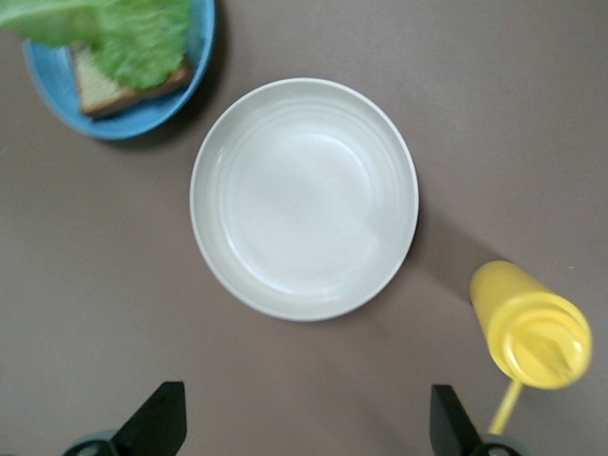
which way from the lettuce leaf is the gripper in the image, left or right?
right
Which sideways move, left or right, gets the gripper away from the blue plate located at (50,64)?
right
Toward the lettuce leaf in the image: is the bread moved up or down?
up
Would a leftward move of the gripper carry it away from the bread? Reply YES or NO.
NO
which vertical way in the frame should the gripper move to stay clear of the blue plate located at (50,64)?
down
